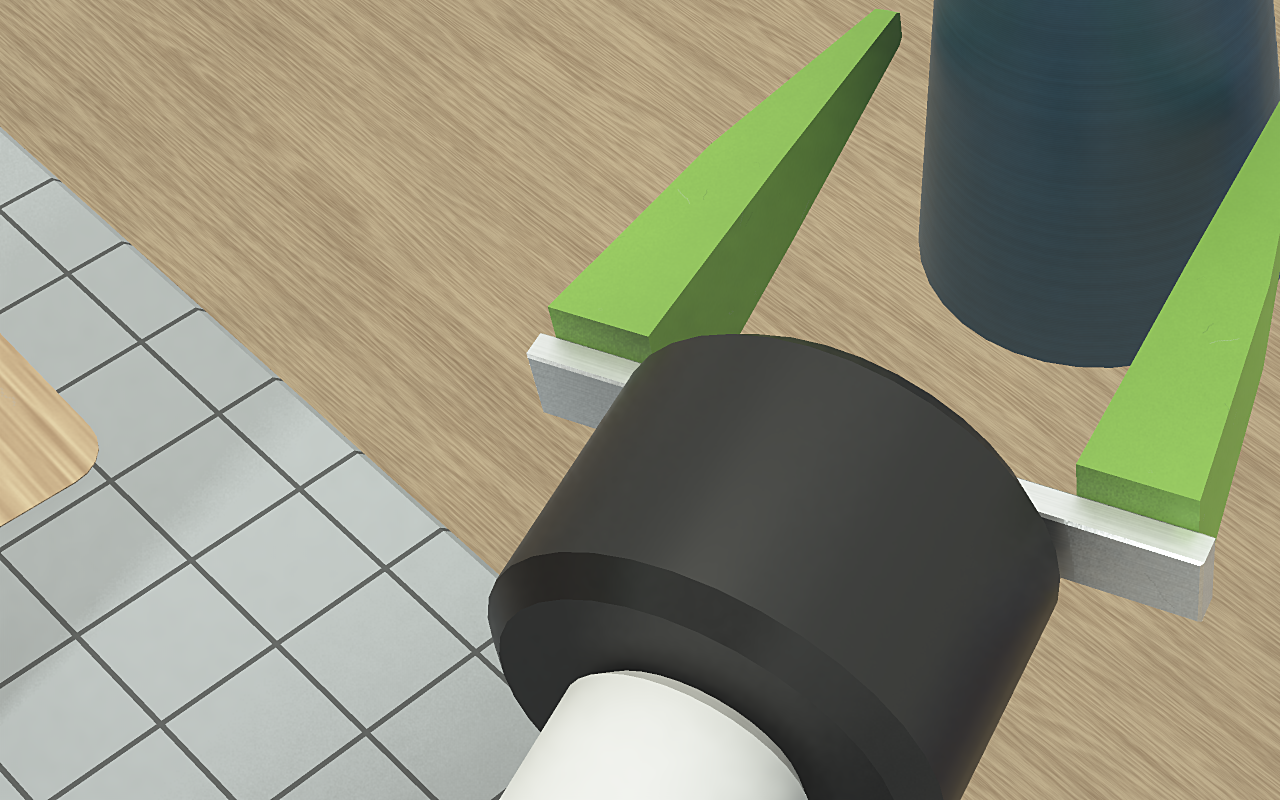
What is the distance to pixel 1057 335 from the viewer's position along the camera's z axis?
0.46 meters

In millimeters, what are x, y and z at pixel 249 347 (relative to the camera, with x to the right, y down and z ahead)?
(-238, -32, 1413)

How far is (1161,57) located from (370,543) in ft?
0.60

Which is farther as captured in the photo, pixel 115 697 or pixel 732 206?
pixel 115 697

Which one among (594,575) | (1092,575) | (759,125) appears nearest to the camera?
(594,575)

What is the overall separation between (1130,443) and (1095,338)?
9.6cm

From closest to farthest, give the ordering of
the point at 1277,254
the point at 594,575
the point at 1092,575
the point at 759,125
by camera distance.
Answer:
the point at 594,575 < the point at 1092,575 < the point at 1277,254 < the point at 759,125

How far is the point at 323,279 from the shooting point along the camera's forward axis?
1.45 m

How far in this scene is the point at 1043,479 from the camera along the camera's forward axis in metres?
1.37

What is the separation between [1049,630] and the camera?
1298mm

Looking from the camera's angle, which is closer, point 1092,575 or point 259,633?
point 1092,575

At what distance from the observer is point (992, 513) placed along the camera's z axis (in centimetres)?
34.9

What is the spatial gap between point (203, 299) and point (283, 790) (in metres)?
1.03

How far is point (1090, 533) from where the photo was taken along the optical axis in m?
0.36

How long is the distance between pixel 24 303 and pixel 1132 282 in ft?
0.79

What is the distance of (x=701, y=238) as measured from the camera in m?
0.41

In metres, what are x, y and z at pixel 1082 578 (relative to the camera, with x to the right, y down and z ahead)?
(0.071, 0.029, 0.373)

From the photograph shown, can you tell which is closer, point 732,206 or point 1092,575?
point 1092,575

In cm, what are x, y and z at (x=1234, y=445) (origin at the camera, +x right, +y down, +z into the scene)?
(9.8, 0.8, 38.3)

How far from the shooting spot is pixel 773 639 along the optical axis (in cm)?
32.6

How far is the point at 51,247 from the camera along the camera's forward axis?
52.5 centimetres

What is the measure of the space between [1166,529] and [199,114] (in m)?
1.26

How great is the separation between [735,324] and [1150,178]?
0.268 feet
